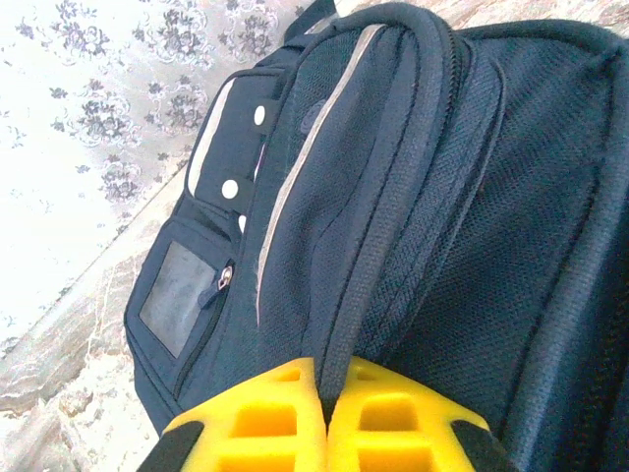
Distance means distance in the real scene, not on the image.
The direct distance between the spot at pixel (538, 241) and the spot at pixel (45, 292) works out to 22.4 inches.
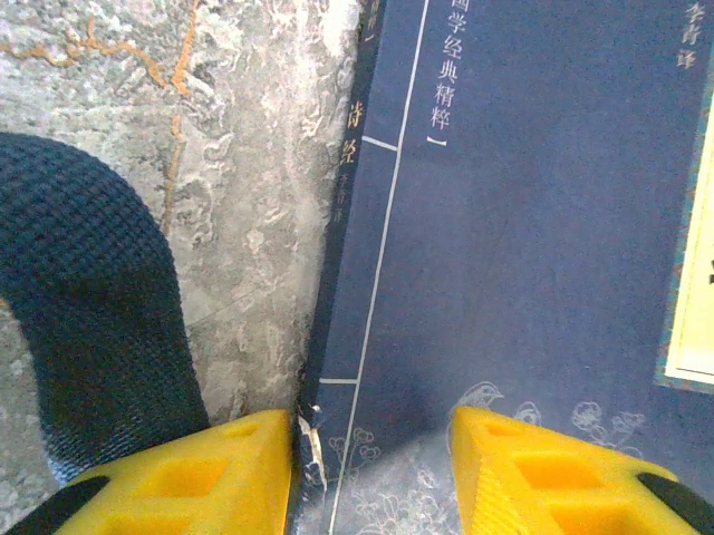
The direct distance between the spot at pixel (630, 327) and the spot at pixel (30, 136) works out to 5.1 inches.
